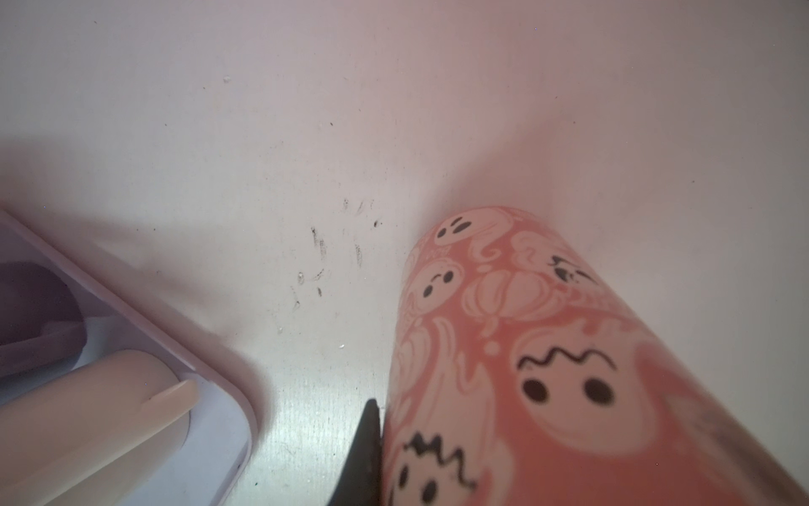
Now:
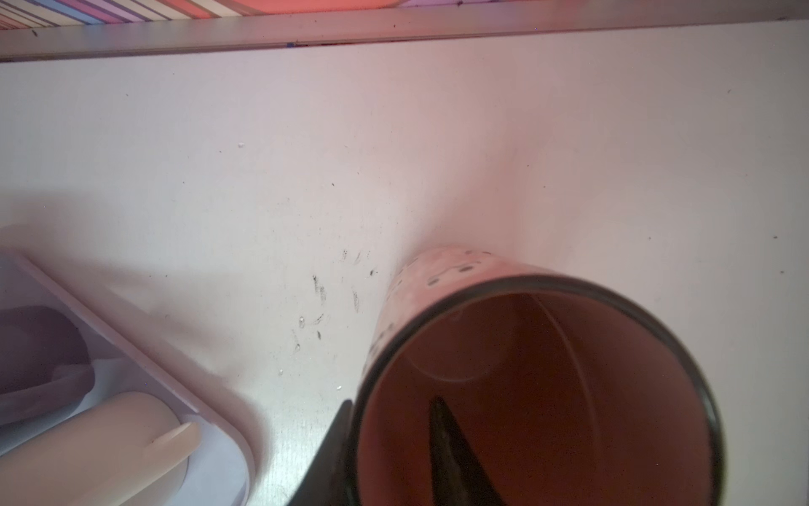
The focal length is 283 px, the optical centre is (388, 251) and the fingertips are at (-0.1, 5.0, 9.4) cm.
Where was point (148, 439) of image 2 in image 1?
[146, 396]
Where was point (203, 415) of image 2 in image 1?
[201, 373]
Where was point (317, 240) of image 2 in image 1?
[315, 189]
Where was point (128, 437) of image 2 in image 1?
[126, 394]
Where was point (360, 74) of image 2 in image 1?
out of view
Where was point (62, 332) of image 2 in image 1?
[52, 289]
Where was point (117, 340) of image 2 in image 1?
[108, 298]
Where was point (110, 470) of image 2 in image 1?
[107, 425]
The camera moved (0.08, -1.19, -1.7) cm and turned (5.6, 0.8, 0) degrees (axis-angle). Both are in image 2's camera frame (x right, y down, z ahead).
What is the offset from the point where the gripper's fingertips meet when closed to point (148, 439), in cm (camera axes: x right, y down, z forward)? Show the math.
Same point in image 1: (146, 396)
Lens distortion: small
With the camera's turn undone = (146, 396) rotated by (-5.6, -0.8, 0) degrees = (125, 435)
Parallax in x = 125 − 148 = -23 px
Pixels from centre = 125 − 388 = -263 px
Depth = (focal length × move right − pixels from centre × move ahead) ÷ parallax = (283 × 0.08 − (-263) × (-1.7)) ÷ (-23) = (22.64 − 447.1) ÷ (-23) = -424.46 ÷ (-23) = 18.5 cm
Right of the camera ≈ -15.7 cm
Down from the camera ≈ 11.6 cm
Offset = (right, down, depth) − fingertips = (-15.7, 11.6, 18.5) − (-0.1, 5.0, 9.4) = (-15.6, 6.6, 9.1) cm
Between the fingers? no
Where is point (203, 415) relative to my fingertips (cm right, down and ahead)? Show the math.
Same point in image 1: (201, 373)
Lens distortion: small
With the camera's turn undone = (201, 373) rotated by (-5.6, -0.8, 0) degrees = (186, 409)
Parallax in x = 186 − 203 = -17 px
Pixels from centre = 186 − 388 = -202 px
Depth = (focal length × move right − pixels from centre × move ahead) ÷ parallax = (283 × 0.08 − (-202) × (-1.7)) ÷ (-17) = (22.64 − 343.4) ÷ (-17) = -320.76 ÷ (-17) = 18.9 cm
Right of the camera ≈ -12.3 cm
Down from the camera ≈ 10.3 cm
Offset = (right, down, depth) − fingertips = (-12.3, 10.3, 18.9) − (-0.1, 5.0, 9.4) = (-12.2, 5.3, 9.5) cm
Between the fingers? no
